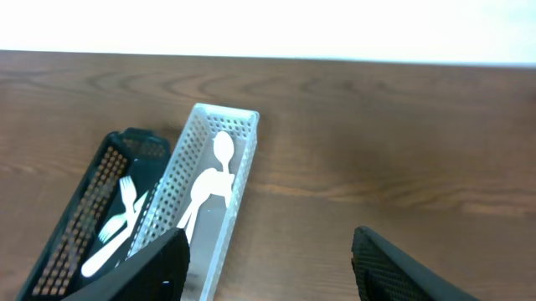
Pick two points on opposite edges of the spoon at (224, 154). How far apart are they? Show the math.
True size: about 8.1 cm
Edge pixels: (224, 131), (224, 172)
Size in the image = 172 - 131 = 41 px
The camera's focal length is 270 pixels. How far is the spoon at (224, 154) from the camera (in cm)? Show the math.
Depth = focal length * true size / size in the image = 270 * 8.1 / 41 = 53.3 cm
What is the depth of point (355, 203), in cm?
48.2
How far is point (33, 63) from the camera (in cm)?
73.1
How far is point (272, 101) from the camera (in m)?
0.61
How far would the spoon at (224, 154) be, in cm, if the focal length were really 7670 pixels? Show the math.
Depth = focal length * true size / size in the image = 7670 * 8.1 / 41 = 1515.3 cm
